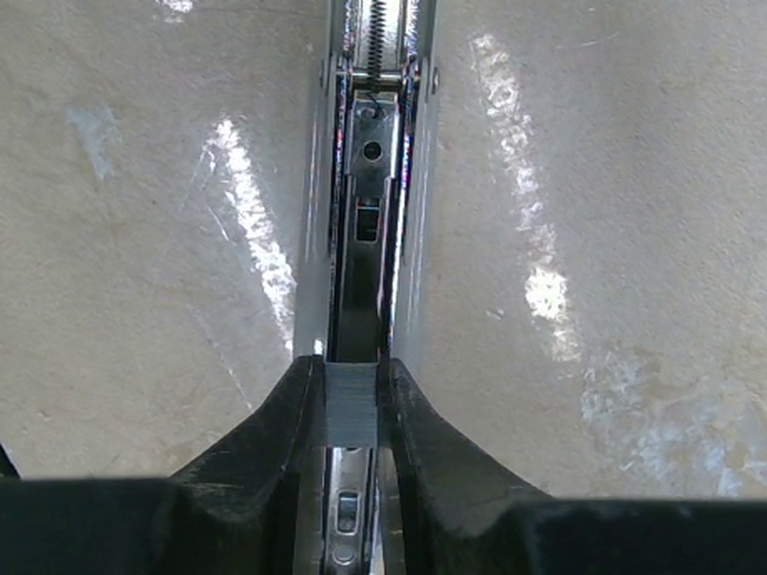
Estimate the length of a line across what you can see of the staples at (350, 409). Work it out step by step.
True size ≈ 2.1 cm
Edge pixels: (350, 363), (350, 448)
Size in the image = 448 - 363 = 85 px
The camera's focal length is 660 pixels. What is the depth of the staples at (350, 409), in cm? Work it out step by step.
Depth = focal length × true size / size in the image = 660 × 2.1 / 85 = 16.3 cm
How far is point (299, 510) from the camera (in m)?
0.077
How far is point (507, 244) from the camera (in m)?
0.177
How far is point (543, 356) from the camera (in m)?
0.188
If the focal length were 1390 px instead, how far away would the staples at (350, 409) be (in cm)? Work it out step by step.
Depth = focal length × true size / size in the image = 1390 × 2.1 / 85 = 34.3 cm
